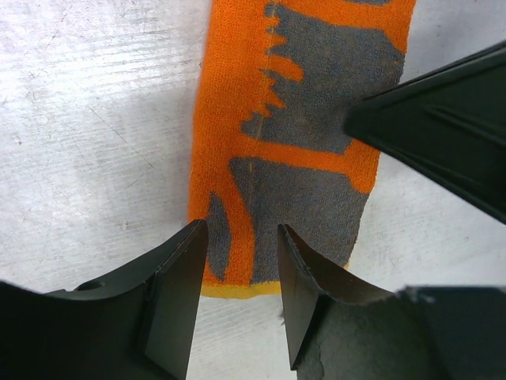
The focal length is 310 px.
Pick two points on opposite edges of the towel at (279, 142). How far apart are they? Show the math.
Physical size ≈ 12.2 cm
Edges: (193, 127), (377, 159)
Apparent size = √((377 − 193)² + (159 − 127)²) = 187 px
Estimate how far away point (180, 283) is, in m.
0.100
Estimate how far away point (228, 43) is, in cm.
17.5
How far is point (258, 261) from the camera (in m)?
0.211
